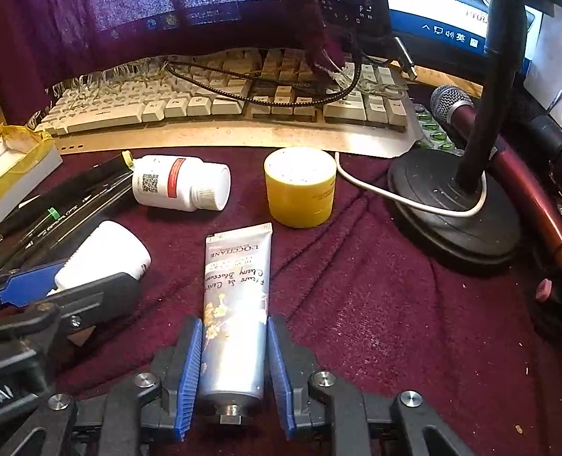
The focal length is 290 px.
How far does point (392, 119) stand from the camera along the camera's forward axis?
22.3cm

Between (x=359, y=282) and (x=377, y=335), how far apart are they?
29 mm

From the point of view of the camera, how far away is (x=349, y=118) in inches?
9.13

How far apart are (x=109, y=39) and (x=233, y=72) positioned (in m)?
0.171

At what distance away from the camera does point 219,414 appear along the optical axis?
8.9 centimetres

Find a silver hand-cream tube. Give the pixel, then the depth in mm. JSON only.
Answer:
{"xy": [235, 308], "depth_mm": 116}

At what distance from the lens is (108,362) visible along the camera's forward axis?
0.109m

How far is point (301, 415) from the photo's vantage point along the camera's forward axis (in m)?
0.066

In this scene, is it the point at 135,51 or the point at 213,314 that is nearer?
the point at 213,314

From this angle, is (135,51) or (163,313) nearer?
(163,313)

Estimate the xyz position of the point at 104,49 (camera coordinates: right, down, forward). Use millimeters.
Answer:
(-202, -229, 259)

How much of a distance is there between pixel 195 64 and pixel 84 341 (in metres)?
0.277

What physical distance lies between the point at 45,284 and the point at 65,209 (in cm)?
9.0

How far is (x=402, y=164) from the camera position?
191 millimetres

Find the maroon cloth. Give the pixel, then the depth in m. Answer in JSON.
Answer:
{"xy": [388, 317], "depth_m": 0.129}

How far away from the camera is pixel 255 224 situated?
16.8 centimetres

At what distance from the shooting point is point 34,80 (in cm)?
25.2

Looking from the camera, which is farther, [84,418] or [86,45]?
[86,45]

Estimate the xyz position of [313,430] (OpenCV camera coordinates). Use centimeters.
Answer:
(1.1, 5.3, 6.3)
